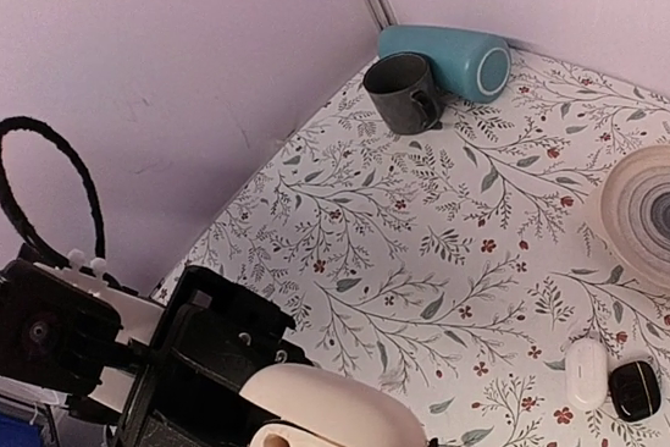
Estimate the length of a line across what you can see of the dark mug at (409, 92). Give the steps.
True span: about 8.1 cm
Edges: (375, 104), (434, 84)
Span in pixels = sqrt((434 - 375)^2 + (104 - 84)^2) = 62 px
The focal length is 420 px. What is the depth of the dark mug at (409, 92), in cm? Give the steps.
Distance = focal length * true span / span in pixels = 420 * 8.1 / 62 = 54.9 cm
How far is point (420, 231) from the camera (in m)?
0.488
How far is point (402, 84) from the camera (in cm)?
54.9
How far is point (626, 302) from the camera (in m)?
0.363
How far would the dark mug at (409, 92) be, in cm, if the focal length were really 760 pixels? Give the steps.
Distance = focal length * true span / span in pixels = 760 * 8.1 / 62 = 99.3 cm
